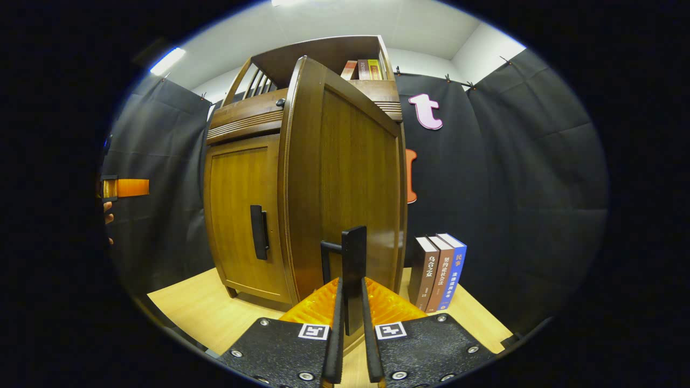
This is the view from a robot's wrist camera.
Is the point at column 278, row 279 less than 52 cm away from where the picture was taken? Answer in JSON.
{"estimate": true}
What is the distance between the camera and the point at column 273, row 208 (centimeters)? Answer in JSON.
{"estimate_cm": 38.5}
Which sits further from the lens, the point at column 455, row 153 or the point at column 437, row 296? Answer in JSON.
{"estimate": "point at column 455, row 153"}
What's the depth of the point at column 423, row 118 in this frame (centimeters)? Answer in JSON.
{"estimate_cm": 83.4}
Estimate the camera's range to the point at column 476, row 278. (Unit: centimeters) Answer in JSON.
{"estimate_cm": 74.2}
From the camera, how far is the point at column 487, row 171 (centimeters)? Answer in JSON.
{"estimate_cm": 75.7}
